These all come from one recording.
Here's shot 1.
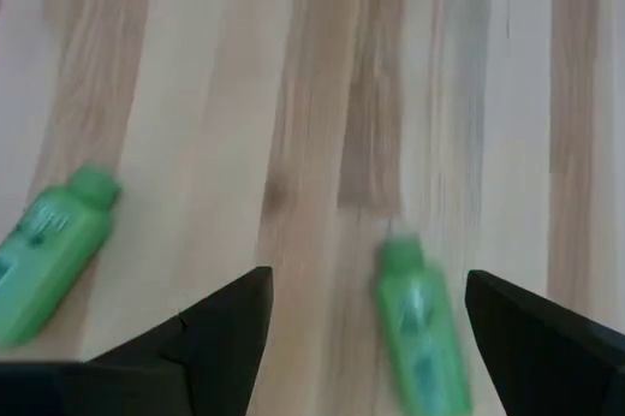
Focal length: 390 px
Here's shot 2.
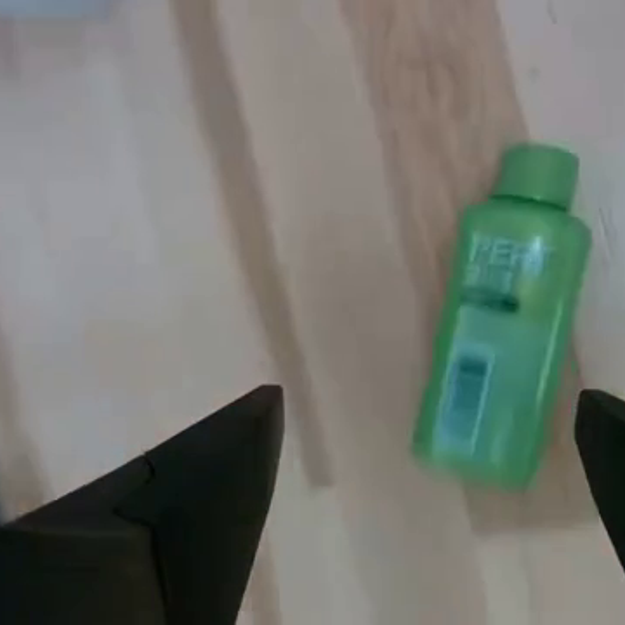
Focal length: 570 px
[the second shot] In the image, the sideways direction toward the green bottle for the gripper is right.
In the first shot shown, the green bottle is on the left.
